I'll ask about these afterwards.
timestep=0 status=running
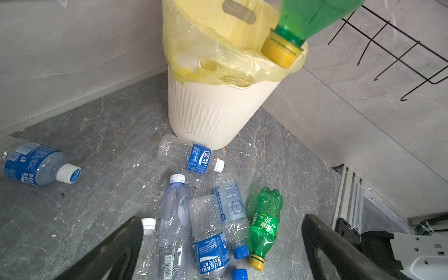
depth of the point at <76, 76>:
394mm
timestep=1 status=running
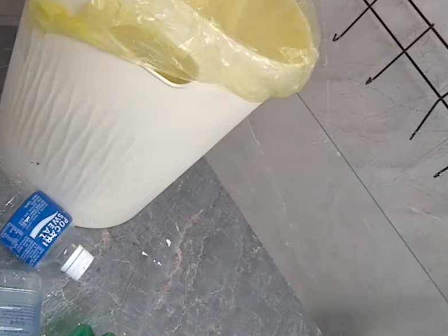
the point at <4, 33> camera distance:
554mm
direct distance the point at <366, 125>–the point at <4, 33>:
551mm
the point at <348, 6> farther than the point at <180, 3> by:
331mm
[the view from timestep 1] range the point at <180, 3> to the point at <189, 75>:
50mm
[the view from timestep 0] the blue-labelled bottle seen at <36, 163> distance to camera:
281mm
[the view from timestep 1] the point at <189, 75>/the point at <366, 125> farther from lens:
the point at <366, 125>
